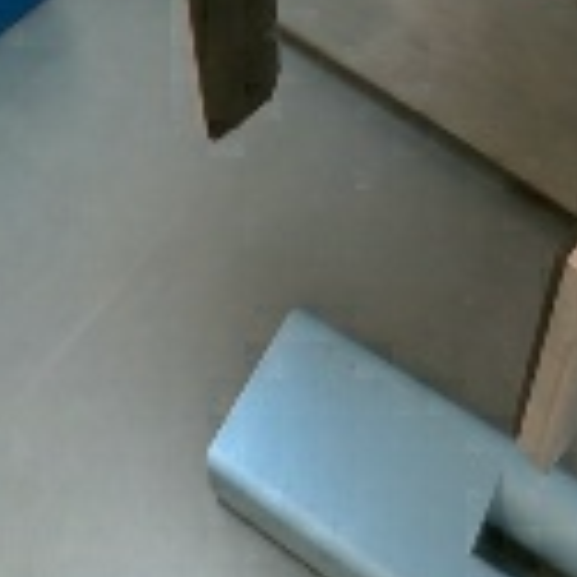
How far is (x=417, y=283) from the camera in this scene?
256 millimetres

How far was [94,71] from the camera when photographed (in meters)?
0.33

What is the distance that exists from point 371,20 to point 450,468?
15.6 centimetres

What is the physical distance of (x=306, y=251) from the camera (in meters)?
0.27

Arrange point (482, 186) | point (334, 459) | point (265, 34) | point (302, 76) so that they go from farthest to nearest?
point (302, 76) > point (482, 186) > point (334, 459) > point (265, 34)

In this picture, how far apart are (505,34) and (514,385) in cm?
10.2

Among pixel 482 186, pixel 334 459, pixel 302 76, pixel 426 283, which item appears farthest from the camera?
pixel 302 76

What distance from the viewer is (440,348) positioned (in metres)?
0.24

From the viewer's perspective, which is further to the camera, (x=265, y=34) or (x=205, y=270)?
(x=205, y=270)

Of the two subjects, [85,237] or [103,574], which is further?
[85,237]

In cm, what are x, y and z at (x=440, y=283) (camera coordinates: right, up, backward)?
(5.5, 0.1, -25.5)

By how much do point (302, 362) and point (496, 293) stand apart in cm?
7.8

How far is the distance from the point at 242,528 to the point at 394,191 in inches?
4.63

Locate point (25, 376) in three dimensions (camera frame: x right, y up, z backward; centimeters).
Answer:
(-8.8, -2.3, -24.8)

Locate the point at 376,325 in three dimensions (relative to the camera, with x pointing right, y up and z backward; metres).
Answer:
(0.031, -0.010, -0.249)

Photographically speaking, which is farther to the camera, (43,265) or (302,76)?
(302,76)

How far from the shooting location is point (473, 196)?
275mm

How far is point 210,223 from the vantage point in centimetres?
27.7

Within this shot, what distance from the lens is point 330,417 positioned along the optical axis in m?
0.21

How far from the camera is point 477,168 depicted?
282 mm

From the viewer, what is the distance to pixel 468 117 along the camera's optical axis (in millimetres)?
278

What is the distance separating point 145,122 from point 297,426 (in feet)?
0.47

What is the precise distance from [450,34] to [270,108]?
0.251ft
